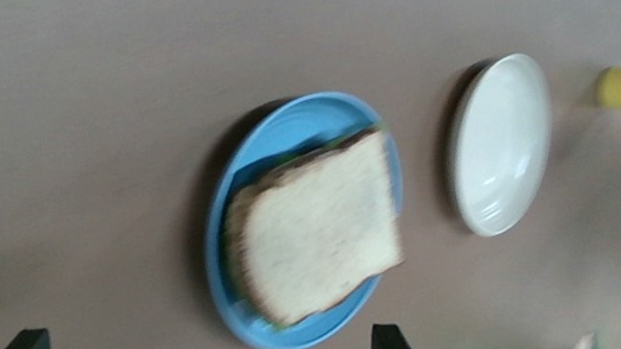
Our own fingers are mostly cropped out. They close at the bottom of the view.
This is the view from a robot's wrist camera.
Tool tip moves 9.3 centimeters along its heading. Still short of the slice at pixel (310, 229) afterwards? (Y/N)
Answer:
Y.
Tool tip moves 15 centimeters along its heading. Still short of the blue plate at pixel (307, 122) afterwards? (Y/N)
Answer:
Y.
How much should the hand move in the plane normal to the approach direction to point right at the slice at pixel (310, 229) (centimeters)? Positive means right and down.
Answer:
+5.4, +2.4
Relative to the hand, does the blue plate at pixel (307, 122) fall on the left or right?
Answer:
right
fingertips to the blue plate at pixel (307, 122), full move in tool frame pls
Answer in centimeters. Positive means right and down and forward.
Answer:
+5.6, -4.9, +26.3
